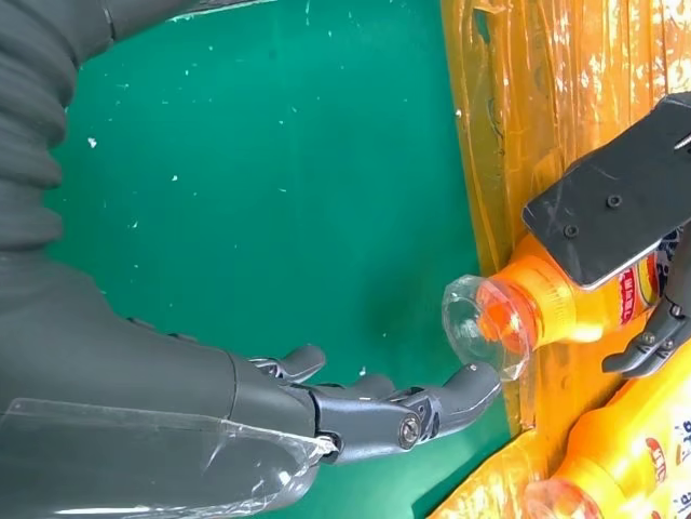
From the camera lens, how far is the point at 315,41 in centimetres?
20.9

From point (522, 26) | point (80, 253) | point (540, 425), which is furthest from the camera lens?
point (540, 425)

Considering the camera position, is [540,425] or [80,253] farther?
[540,425]

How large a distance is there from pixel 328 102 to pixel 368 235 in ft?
0.228

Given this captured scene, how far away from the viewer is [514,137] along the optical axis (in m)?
0.276

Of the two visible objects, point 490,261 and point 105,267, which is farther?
point 490,261

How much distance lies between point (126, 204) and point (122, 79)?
47 millimetres

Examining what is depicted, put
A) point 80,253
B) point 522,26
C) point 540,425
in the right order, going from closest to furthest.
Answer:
1. point 80,253
2. point 522,26
3. point 540,425

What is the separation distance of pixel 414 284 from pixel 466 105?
0.344 ft

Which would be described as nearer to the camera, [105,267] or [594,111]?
[105,267]

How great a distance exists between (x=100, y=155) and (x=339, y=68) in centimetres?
10.8

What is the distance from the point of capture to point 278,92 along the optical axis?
20.7 cm

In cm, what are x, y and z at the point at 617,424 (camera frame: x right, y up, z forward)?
(21.7, -13.2, 35.2)

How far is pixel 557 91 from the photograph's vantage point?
0.283 meters

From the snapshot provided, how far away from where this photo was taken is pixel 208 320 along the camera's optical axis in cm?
21.7

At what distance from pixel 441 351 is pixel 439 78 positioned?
16.2cm

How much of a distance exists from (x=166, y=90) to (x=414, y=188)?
12.8cm

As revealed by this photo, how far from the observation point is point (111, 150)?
18.4 cm

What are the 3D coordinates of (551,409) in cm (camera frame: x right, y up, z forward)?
(16.7, -12.1, 36.2)

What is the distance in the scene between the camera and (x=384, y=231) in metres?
0.250

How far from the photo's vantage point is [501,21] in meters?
0.252

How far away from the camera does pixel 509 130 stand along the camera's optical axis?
272 millimetres

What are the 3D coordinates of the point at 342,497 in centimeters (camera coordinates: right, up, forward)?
(-0.1, -14.5, 28.2)
